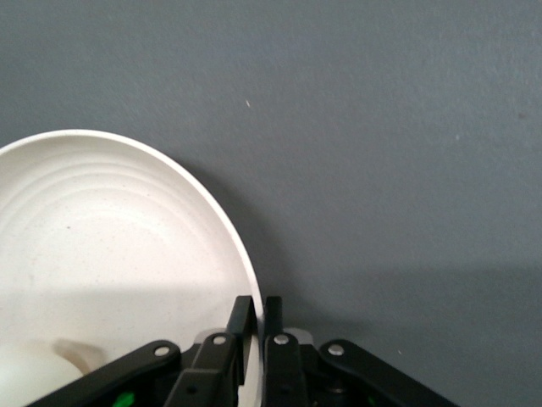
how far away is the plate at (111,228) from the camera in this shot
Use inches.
About 7.0 in.

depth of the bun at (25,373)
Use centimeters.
Approximately 18.4 cm.

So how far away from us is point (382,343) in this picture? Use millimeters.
It's about 176 mm away.

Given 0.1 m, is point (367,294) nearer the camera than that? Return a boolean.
False

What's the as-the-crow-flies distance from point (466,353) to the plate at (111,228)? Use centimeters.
I'd say 20.0 cm.

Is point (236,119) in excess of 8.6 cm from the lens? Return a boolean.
True

